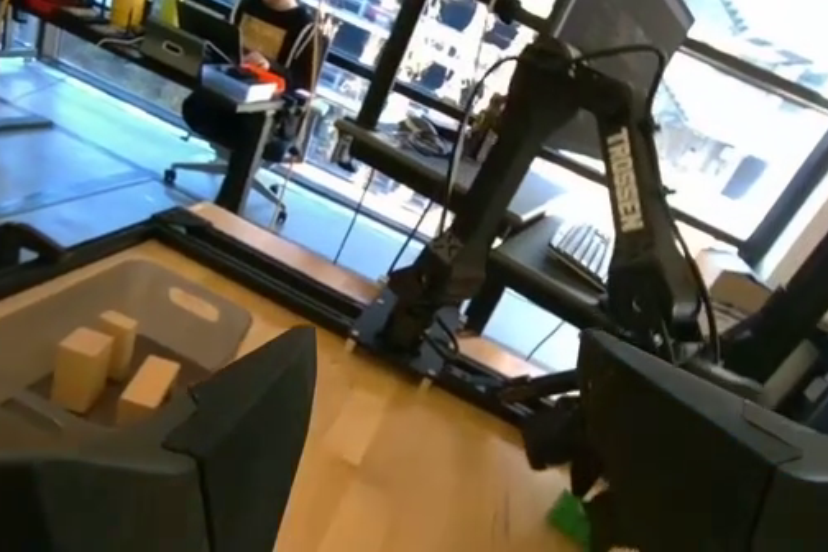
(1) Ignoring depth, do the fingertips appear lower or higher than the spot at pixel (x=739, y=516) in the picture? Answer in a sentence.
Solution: In the picture, the fingertips appear higher than the spot at pixel (x=739, y=516).
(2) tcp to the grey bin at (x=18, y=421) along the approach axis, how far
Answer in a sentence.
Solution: The gripper's remaining advance to be level with the grey bin at (x=18, y=421) is 219mm.
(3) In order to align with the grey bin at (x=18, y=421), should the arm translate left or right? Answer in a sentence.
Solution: The grey bin at (x=18, y=421) is positioned to the gripper's left.
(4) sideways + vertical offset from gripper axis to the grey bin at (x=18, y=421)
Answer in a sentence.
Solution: In gripper coordinates, pointing the fingers straight at the grey bin at (x=18, y=421) calls for a shift of 286mm to the left and 182mm down.
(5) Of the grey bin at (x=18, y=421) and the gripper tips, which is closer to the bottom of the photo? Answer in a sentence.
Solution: The grey bin at (x=18, y=421) is nearer the bottom of the photo than the gripper tips.
